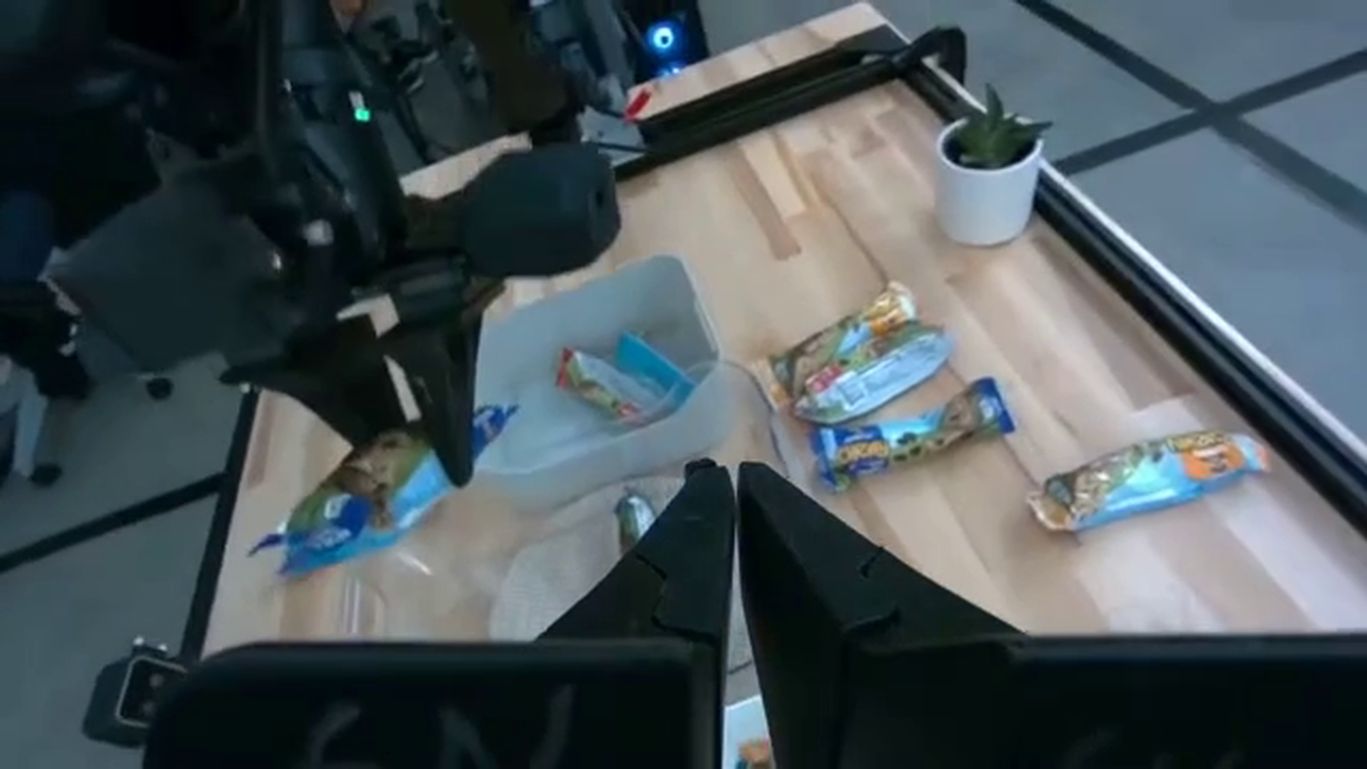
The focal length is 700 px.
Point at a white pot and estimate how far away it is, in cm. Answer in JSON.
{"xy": [985, 199], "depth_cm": 52.4}
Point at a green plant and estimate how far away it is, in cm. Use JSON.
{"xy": [994, 139], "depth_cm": 51.4}
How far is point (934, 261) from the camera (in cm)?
56.3
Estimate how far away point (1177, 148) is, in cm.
174.3
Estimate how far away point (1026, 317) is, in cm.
50.8
